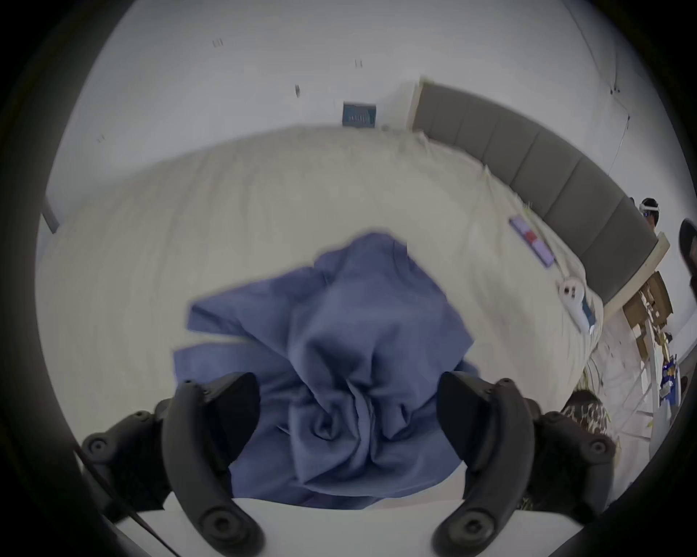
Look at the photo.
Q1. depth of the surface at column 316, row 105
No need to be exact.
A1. Its depth is about 0.71 meters.

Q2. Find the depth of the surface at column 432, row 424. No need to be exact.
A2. About 0.15 meters from the camera.

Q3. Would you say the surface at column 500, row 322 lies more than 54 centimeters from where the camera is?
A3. no

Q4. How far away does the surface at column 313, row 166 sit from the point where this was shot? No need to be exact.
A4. Depth: 0.45 meters.

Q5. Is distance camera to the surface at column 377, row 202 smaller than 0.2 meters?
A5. no

